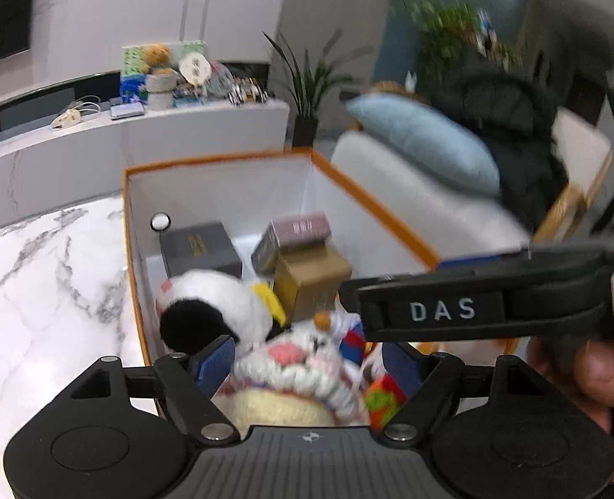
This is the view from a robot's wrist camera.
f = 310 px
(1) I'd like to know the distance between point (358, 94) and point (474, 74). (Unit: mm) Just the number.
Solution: 1384
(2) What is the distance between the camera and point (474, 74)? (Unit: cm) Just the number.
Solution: 62.8
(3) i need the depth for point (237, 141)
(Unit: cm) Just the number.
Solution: 136.3
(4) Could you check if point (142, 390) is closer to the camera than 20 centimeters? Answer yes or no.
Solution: yes
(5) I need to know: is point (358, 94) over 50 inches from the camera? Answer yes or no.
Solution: yes
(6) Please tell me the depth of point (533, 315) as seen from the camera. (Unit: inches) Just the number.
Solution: 2.6
